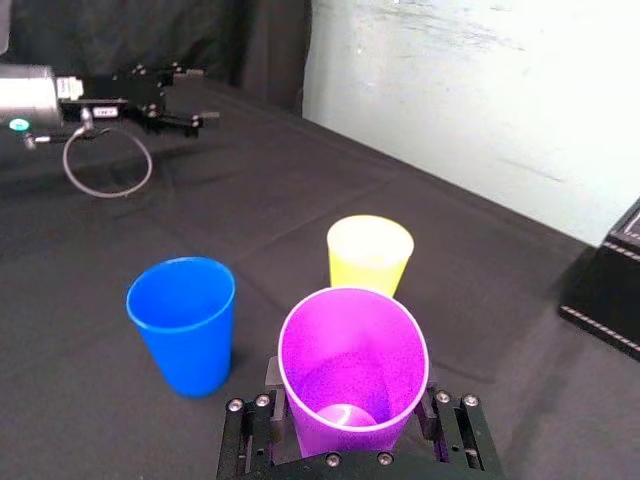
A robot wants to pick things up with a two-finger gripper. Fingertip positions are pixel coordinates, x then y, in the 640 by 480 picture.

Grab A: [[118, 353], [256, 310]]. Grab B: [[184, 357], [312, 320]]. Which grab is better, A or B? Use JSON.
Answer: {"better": "A", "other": "finger_hits_object"}

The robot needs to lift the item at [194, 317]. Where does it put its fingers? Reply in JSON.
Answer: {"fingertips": [[118, 339], [252, 306]]}

